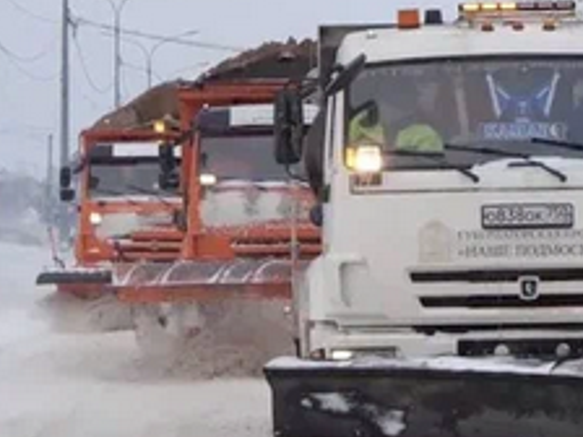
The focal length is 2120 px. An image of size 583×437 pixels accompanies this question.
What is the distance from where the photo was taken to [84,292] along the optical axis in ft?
88.2

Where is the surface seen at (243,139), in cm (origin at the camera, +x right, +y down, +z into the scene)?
(-48, -80, 2136)

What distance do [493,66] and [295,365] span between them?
90.4 inches

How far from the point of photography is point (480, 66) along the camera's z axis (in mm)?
12296

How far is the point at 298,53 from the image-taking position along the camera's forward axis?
21.8 metres

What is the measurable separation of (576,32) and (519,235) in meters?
1.52

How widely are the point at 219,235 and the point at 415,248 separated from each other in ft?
30.7

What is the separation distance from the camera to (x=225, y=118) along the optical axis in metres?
21.3

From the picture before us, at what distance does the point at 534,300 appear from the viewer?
38.3ft

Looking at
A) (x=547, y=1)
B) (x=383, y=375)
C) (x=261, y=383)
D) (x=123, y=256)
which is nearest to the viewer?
(x=383, y=375)

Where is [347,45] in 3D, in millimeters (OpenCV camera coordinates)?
(340, -1053, 12917)

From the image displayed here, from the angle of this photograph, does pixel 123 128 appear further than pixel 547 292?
Yes

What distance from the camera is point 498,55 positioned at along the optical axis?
1234 centimetres

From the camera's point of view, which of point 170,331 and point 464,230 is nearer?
point 464,230

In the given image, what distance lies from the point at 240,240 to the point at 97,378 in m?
2.07

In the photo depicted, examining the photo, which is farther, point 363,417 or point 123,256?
point 123,256

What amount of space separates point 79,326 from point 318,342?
1757cm

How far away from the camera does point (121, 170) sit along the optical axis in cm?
2807

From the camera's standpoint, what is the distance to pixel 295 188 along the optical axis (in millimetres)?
19756

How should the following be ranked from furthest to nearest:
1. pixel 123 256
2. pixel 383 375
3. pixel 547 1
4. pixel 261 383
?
pixel 123 256 > pixel 261 383 > pixel 547 1 > pixel 383 375

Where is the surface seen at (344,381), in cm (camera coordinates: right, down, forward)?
(28, 85, 1114)

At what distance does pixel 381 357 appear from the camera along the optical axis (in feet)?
38.1

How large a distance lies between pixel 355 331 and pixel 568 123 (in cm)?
171
